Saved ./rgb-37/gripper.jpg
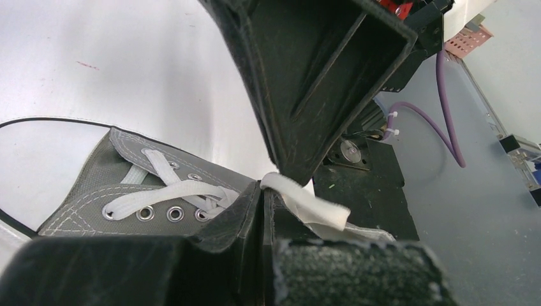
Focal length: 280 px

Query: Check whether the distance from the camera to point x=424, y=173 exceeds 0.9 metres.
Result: no
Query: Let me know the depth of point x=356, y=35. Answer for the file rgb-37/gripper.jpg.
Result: 0.11 metres
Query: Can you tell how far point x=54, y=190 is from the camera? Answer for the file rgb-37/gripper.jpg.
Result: 0.14 metres
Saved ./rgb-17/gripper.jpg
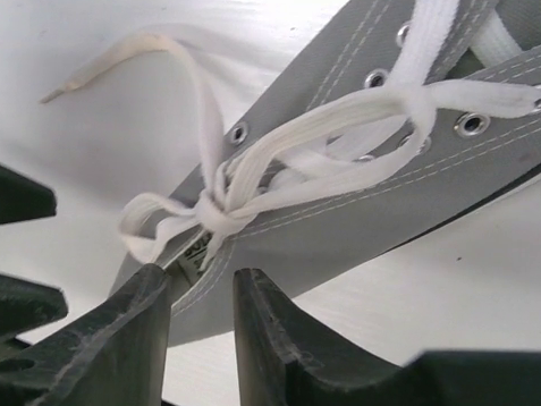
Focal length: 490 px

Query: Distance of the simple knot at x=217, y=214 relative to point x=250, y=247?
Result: 0.03 metres
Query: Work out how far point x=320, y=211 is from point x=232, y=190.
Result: 0.04 metres
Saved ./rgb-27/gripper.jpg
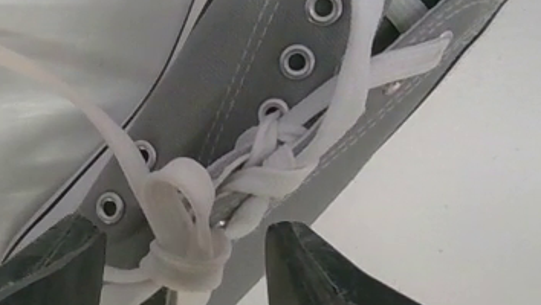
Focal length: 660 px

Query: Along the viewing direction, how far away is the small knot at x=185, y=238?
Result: 0.16 metres
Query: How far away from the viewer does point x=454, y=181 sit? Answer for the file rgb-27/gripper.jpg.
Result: 0.27 metres
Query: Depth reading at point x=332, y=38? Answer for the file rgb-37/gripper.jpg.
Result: 0.11 metres
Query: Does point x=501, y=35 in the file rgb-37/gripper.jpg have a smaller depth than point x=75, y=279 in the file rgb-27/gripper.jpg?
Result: no
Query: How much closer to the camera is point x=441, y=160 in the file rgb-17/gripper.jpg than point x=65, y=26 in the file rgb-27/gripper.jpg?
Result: 0.04 metres
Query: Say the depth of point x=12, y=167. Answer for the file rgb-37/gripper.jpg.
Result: 0.13 metres
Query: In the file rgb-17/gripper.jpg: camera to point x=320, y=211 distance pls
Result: 0.17 metres
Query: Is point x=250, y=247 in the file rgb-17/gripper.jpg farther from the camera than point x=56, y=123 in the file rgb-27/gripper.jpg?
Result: no
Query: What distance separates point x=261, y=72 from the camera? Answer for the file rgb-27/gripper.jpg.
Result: 0.18 metres
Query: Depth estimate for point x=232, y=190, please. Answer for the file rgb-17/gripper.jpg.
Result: 0.14 metres
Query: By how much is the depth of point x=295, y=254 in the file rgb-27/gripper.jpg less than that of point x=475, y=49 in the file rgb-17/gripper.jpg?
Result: 0.02 metres
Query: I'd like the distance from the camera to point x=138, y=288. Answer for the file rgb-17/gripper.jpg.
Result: 0.12 metres
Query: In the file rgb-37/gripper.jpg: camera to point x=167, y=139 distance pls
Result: 0.23 metres
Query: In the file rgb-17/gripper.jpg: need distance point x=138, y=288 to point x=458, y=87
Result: 0.10 metres
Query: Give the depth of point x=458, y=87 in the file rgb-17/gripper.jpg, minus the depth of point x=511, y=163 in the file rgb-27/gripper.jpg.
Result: -0.14 metres
